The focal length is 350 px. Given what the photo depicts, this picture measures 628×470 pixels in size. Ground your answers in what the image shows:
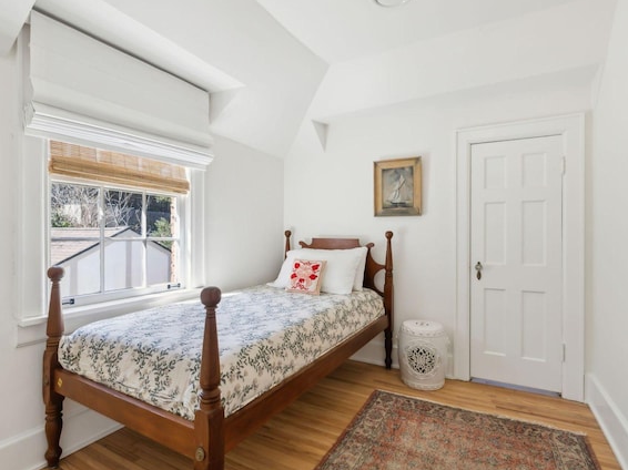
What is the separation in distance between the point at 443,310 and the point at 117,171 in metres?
2.61

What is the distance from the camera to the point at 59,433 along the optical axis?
1734 millimetres

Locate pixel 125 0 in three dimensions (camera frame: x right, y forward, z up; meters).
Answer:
(-0.90, 1.70, 1.13)

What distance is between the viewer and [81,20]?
1.79 metres

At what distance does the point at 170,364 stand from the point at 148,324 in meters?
0.52

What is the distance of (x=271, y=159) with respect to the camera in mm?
3524

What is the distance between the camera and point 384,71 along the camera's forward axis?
2.68 meters

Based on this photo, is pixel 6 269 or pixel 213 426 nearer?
pixel 213 426

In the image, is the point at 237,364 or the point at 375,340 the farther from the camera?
the point at 375,340

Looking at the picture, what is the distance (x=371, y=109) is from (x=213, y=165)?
54.9 inches

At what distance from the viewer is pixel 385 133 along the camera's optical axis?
10.3 ft

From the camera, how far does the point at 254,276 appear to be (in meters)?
3.29

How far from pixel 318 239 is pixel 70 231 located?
1.98 m

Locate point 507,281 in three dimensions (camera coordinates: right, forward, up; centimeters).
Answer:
(148, 262, -35)

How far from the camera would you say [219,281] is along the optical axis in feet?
9.47

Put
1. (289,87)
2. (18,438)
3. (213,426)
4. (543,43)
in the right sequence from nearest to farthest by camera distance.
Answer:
(213,426)
(18,438)
(543,43)
(289,87)

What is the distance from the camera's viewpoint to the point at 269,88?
2723 millimetres

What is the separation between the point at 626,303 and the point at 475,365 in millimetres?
1255

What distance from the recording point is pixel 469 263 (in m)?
2.75

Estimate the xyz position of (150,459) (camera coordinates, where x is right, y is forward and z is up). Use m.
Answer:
(-0.86, 1.81, -1.18)

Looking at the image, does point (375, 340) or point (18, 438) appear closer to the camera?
point (18, 438)

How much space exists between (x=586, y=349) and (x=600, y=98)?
1679 millimetres

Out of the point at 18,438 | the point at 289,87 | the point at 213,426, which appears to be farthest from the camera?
the point at 289,87
